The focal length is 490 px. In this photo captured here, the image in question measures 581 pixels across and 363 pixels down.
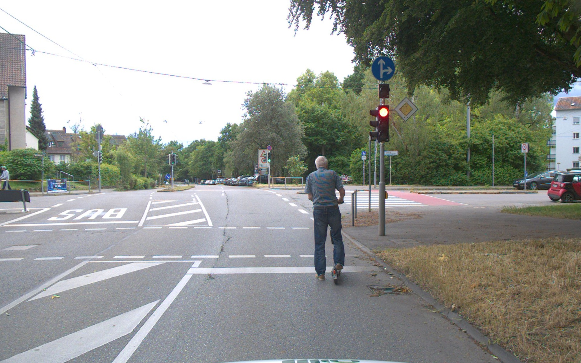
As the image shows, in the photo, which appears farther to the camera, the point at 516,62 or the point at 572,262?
the point at 516,62

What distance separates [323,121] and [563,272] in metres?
54.9

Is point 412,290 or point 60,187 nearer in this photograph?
point 412,290

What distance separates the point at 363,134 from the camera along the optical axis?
5846 cm

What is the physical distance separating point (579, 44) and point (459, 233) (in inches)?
204

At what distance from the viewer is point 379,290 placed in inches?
267

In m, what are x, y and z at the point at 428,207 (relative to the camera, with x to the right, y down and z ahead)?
(6.13, 1.25, 22.48)

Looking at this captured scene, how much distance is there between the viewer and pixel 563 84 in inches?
628

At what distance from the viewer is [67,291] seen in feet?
21.1

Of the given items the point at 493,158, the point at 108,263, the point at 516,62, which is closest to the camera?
the point at 108,263

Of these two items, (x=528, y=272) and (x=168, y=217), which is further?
(x=168, y=217)

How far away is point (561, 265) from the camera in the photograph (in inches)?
250

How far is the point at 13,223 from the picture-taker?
51.0 feet

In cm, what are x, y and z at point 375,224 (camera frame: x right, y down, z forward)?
(246, 133, 1494)

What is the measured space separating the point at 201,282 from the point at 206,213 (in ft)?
38.2

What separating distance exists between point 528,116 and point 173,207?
131ft

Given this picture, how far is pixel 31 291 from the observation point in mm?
6513

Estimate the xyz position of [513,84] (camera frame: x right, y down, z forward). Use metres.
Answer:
(8.10, -3.31, 18.09)

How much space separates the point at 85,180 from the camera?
1849 inches

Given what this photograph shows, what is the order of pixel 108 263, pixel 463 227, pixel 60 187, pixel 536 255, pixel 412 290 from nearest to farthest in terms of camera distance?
pixel 412 290 → pixel 536 255 → pixel 108 263 → pixel 463 227 → pixel 60 187

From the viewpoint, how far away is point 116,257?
29.5ft

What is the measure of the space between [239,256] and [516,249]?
15.9 feet

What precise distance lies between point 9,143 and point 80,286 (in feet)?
144
